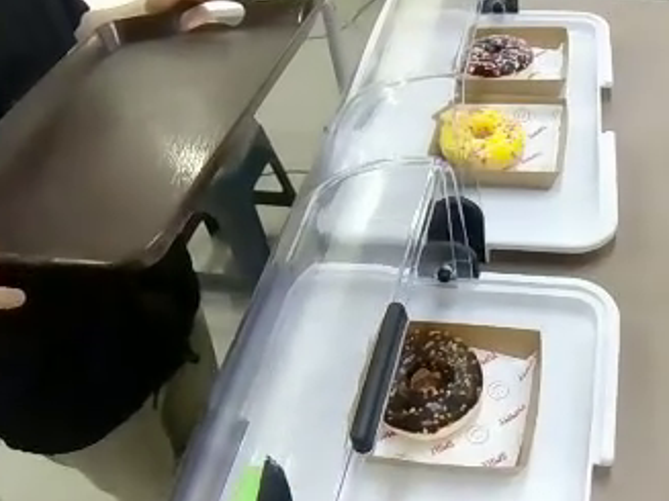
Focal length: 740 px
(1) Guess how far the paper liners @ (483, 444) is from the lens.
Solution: The paper liners @ (483, 444) sits about 55.9 cm away.
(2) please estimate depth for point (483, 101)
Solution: 85.4 cm.
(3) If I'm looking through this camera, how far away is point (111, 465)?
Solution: The depth is 97.3 cm.
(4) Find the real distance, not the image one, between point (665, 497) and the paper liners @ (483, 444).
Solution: It's about 14.9 cm.
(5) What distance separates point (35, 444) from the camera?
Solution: Roughly 82.7 cm from the viewpoint.
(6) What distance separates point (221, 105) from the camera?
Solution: Maybe 61.1 cm.
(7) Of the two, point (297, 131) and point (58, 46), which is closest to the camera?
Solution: Point (58, 46), I think.
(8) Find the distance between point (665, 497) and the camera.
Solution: I'd say 50.0 cm.
